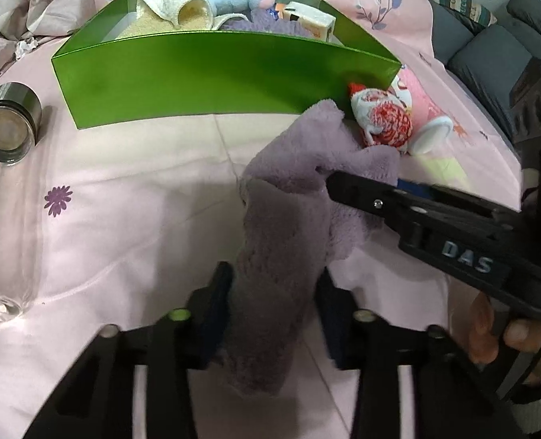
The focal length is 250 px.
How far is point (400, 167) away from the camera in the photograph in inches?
7.55

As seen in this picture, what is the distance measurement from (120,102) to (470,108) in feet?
2.114

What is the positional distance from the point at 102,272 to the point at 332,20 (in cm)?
28.0

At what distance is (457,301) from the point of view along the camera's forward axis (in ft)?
0.459

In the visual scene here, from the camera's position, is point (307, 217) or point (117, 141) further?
point (117, 141)

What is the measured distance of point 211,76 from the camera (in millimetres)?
143

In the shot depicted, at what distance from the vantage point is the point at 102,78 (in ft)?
0.379

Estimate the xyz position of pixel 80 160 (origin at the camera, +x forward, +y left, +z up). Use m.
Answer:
(0.135, 0.138, 0.041)

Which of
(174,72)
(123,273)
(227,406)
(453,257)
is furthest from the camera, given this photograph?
(174,72)

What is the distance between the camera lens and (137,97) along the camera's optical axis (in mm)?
141

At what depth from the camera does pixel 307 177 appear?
139mm

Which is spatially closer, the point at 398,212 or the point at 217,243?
the point at 398,212

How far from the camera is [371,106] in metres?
0.152

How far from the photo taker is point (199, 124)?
0.169 meters

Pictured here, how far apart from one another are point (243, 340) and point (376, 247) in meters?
0.100

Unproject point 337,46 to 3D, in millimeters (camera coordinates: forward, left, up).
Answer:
(136, -46, 120)

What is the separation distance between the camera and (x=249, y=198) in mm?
121

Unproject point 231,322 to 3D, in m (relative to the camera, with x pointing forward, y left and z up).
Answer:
(0.100, 0.017, -0.045)

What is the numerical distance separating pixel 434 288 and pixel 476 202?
67 mm

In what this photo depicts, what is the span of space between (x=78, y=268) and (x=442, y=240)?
0.173 meters

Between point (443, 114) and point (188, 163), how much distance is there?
217 millimetres

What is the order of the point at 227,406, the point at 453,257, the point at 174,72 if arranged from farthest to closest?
the point at 174,72 > the point at 227,406 > the point at 453,257

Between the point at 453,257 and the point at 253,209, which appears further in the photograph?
the point at 253,209
